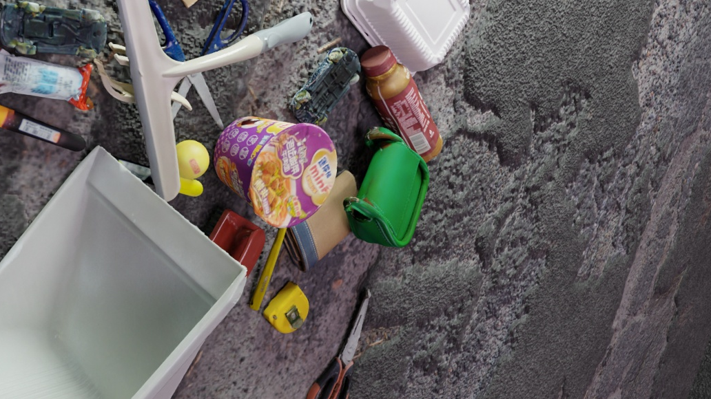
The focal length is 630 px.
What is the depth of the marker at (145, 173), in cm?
64.4
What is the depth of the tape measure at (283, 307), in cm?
81.1
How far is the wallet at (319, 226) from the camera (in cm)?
80.1
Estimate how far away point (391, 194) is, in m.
0.765
